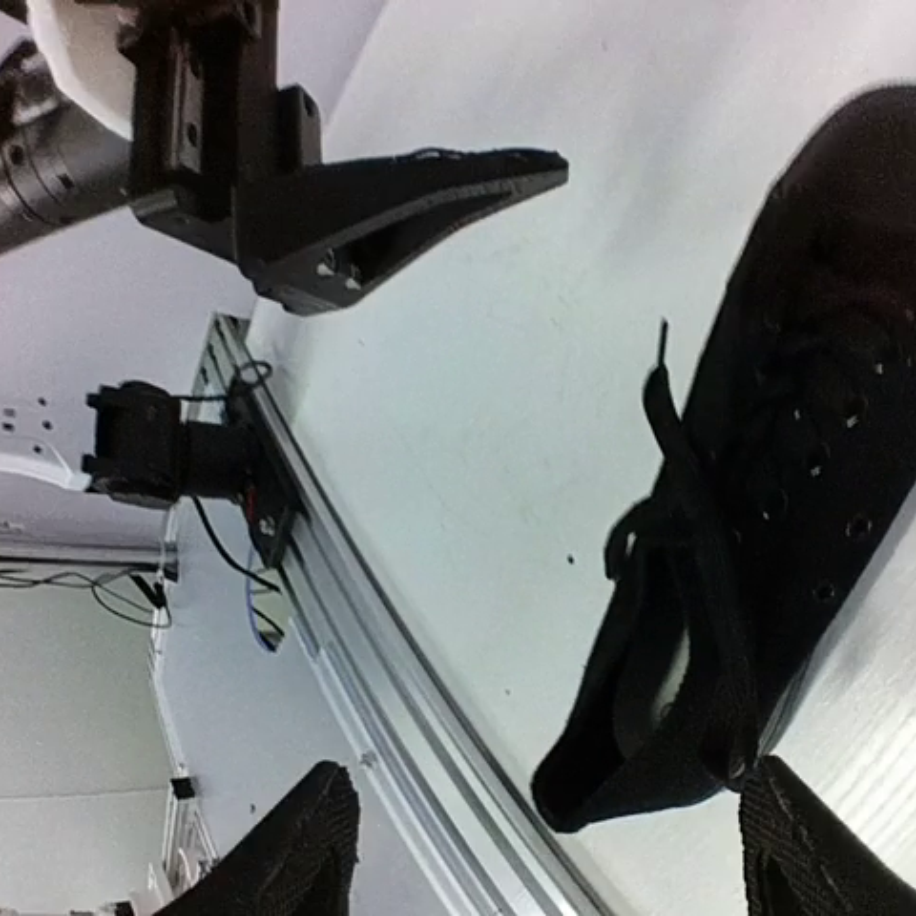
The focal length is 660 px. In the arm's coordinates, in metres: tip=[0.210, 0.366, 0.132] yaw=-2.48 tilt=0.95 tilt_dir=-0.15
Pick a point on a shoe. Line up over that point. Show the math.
Shoe: at (857, 342)
Where the gripper would land: (850, 667)
Offset right in the picture ≈ 0.023 m
Offset up in the picture ≈ 0.090 m
Picture right, in the arm's axes = (cos(yaw), sin(yaw)) = (cos(-2.48), sin(-2.48)) = (-0.789, -0.614)
Picture up, in the arm's axes = (-sin(yaw), cos(yaw)) = (0.614, -0.789)
Move = offset right · picture right + offset up · picture up = 0.023 · (-0.789, -0.614) + 0.090 · (0.614, -0.789) = (0.037, -0.085) m
New position = tip + move = (0.210, 0.366) + (0.037, -0.085) = (0.247, 0.281) m
Distance to move = √(0.037² + (-0.085)²) = 0.093 m
Lined up to begin with (within 0.02 m)? 0.093 ≥ 0.02, so no
